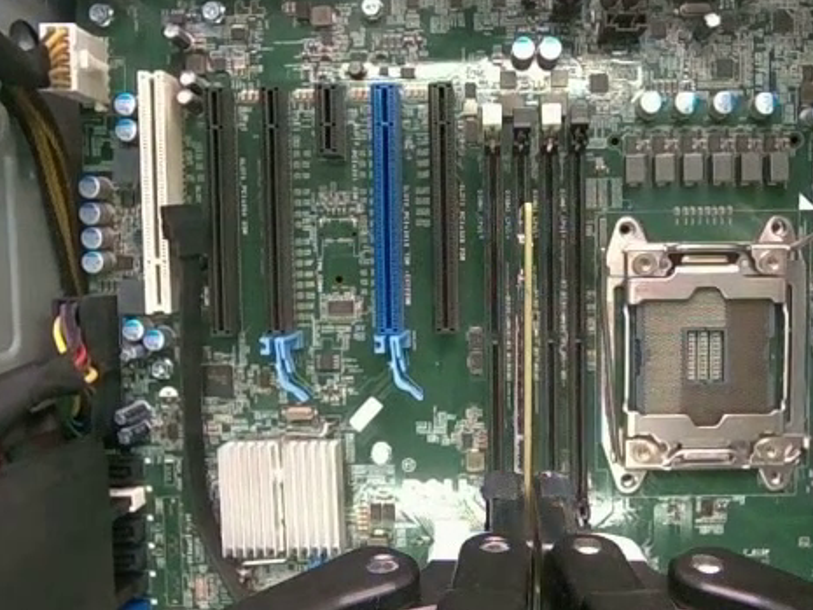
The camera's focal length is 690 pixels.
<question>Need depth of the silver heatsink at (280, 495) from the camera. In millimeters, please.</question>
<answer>256</answer>
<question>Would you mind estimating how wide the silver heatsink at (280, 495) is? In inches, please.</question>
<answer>1.8</answer>
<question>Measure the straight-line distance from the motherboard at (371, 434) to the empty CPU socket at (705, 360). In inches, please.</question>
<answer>5.0</answer>
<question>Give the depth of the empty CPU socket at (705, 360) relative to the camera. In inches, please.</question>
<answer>10.1</answer>
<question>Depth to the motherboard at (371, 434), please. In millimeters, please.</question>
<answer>261</answer>
